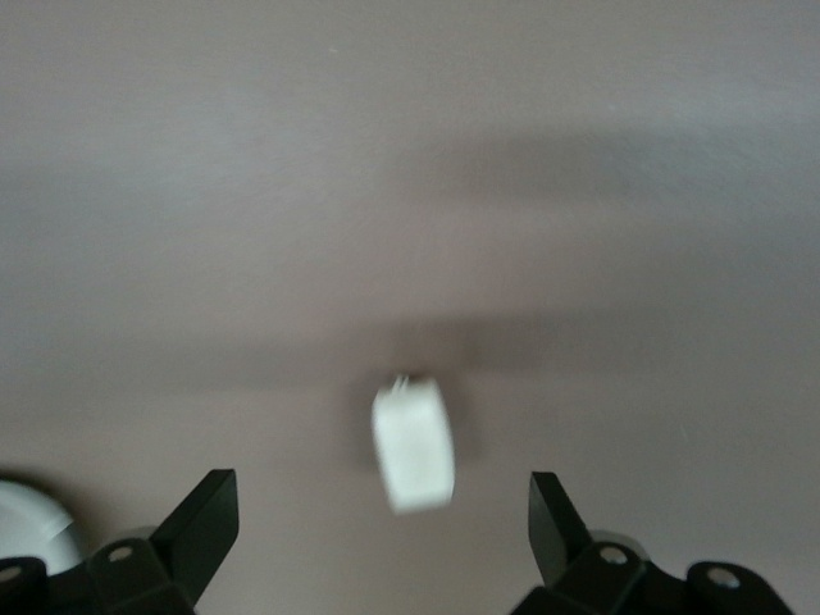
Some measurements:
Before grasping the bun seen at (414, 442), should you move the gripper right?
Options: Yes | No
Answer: Yes
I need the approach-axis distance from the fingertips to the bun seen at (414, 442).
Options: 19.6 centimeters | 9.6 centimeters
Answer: 9.6 centimeters
